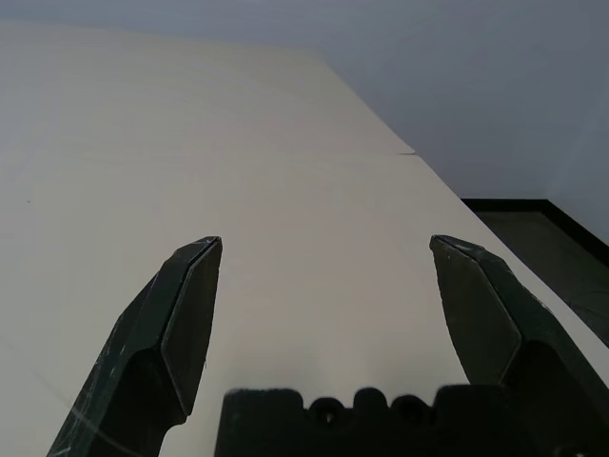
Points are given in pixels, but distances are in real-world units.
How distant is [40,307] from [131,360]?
0.178 meters

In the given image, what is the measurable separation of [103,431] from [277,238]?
0.737 feet

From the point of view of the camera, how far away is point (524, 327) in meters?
0.077

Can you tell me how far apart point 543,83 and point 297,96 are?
100.3 cm

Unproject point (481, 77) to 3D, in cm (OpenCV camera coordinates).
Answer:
(54.4, -44.8, 110.2)

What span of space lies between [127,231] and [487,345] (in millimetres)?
250

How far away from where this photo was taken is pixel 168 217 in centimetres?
29.0

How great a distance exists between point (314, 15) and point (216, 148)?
2.084ft

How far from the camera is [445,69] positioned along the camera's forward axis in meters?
1.056

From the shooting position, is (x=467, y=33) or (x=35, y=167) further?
(x=467, y=33)

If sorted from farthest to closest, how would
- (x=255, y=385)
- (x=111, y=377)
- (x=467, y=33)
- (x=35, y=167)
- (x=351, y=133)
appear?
1. (x=467, y=33)
2. (x=351, y=133)
3. (x=35, y=167)
4. (x=255, y=385)
5. (x=111, y=377)

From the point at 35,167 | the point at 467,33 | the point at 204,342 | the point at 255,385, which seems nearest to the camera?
the point at 204,342

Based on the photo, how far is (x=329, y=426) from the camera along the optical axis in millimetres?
58

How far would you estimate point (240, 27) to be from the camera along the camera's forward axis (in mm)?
841

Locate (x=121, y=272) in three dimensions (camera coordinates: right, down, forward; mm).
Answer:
(-112, 28, 237)

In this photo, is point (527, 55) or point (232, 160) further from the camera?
point (527, 55)

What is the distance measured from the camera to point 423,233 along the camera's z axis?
12.24 inches

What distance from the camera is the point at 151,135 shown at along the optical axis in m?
0.411

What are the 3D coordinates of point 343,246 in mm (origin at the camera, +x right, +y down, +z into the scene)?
(34, 13, 285)

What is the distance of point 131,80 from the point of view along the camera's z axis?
1.858 feet

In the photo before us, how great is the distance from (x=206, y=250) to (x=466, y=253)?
0.072 m

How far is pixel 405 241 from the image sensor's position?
0.980ft

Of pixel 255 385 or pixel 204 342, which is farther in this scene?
pixel 255 385
